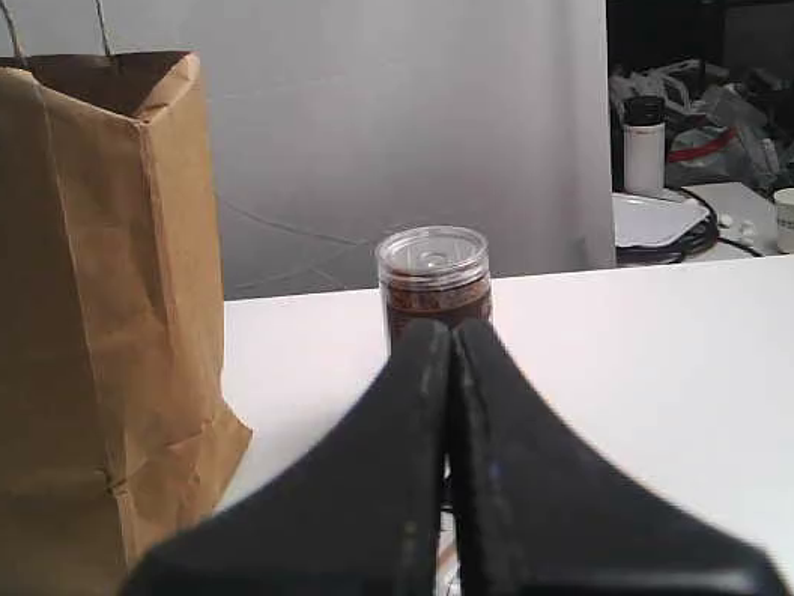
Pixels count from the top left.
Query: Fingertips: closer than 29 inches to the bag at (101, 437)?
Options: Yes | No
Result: Yes
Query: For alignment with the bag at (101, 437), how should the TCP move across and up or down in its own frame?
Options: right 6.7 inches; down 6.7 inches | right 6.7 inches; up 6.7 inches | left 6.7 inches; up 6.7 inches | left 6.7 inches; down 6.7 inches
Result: left 6.7 inches; down 6.7 inches
